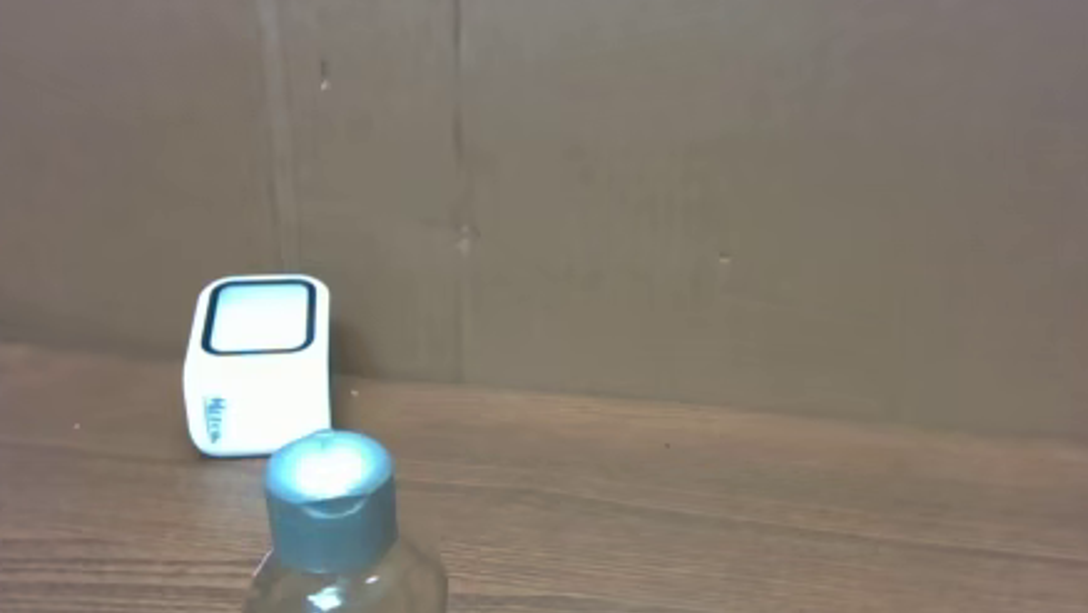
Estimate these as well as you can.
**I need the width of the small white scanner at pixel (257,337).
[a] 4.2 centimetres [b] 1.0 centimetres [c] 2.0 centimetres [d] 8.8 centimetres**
d

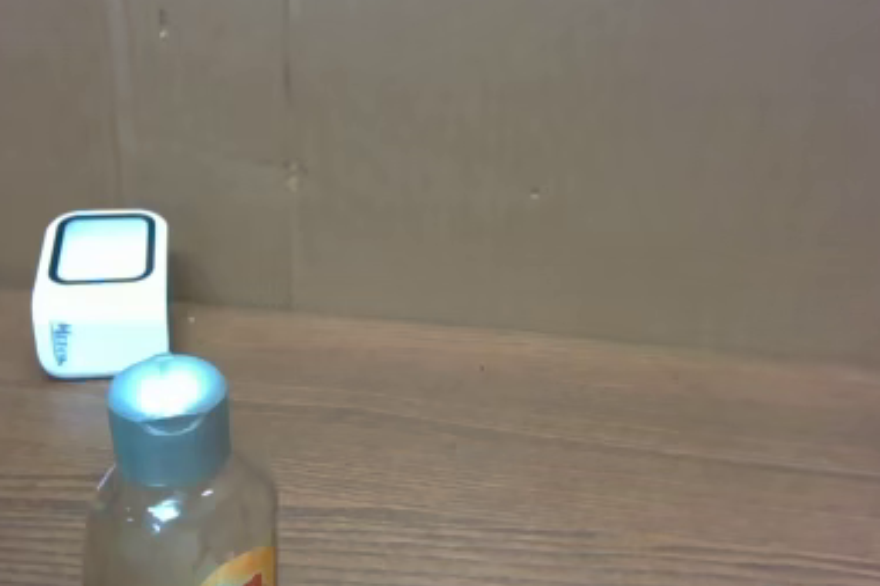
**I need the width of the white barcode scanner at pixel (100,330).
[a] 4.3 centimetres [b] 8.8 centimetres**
b

